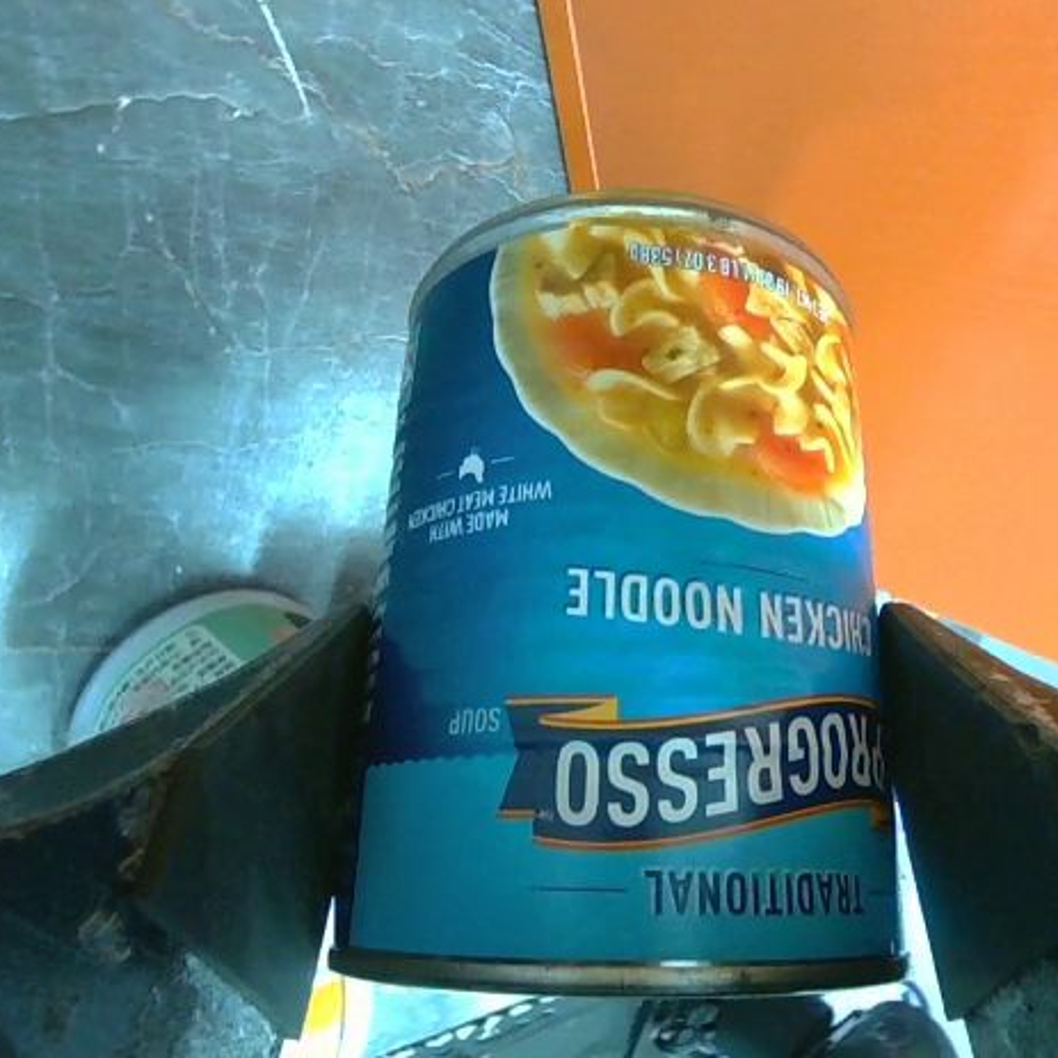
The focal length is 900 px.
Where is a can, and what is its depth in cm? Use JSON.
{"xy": [627, 782], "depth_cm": 9.1}
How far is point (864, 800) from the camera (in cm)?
10.4
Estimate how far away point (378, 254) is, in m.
0.224
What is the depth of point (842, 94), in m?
0.188
